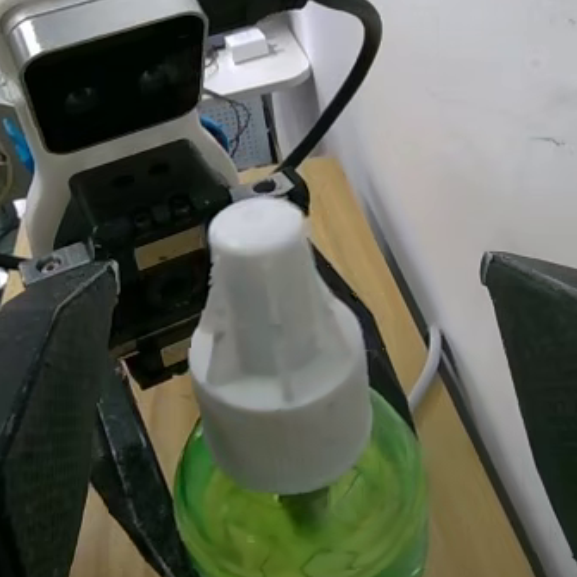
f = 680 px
Input: open gripper how much for the white cap @ x=278, y=369, in inches? No need to be exact.
Output: I'd say 1 inch.
Input: From where this photo was taken, how far away is the white cap @ x=278, y=369, in inches? No need to be exact.
Output: 4 inches, roughly.
Input: Please tell me how long the white cap @ x=278, y=369 is. (Unit: inches) No need to be exact.
Output: around 2 inches
Input: How far away from the viewer does the bottle @ x=302, y=481 sit, in inches? No need to be exact.
Output: Approximately 4 inches.
